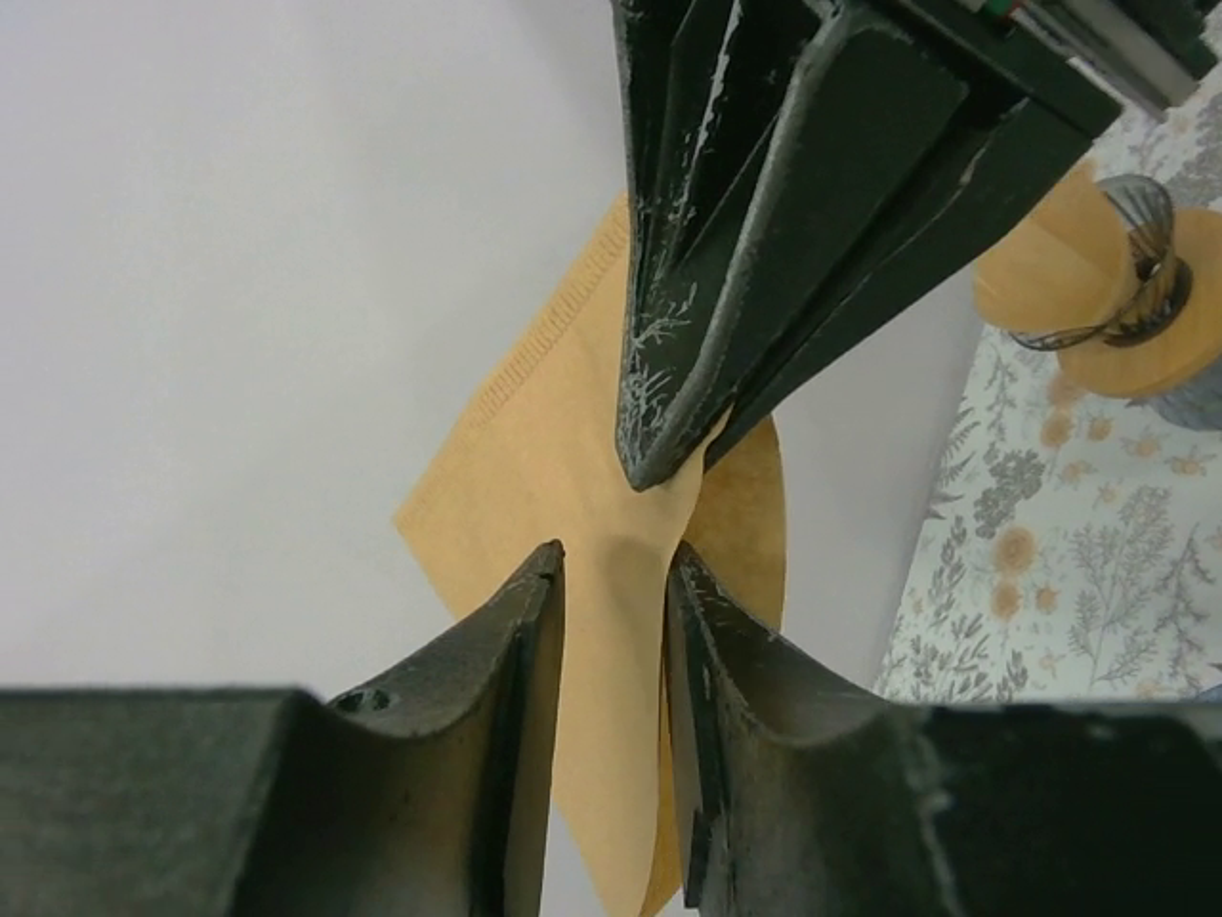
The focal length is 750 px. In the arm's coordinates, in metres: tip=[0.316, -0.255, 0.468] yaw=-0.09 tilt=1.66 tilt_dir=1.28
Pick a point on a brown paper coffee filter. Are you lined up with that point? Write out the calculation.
Brown paper coffee filter: at (524, 472)
Going straight down, the gripper lands at: (612, 559)
Gap right in the picture ≈ -0.008 m
Gap up in the picture ≈ 0.027 m
Picture right, in the arm's axes = (cos(yaw), sin(yaw)) = (cos(-0.09), sin(-0.09)) = (0.996, -0.090)
Picture up, in the arm's axes = (-sin(yaw), cos(yaw)) = (0.090, 0.996)
Move = gap right * picture right + gap up * picture up = -0.008 * (0.996, -0.090) + 0.027 * (0.090, 0.996) = (-0.006, 0.028) m
New position = tip + move = (0.316, -0.255) + (-0.006, 0.028) = (0.310, -0.227) m
Length of the move = sqrt((-0.006)^2 + 0.028^2) = 0.029 m
Lined up (within 0.02 m)? 0.029 >= 0.02, so no
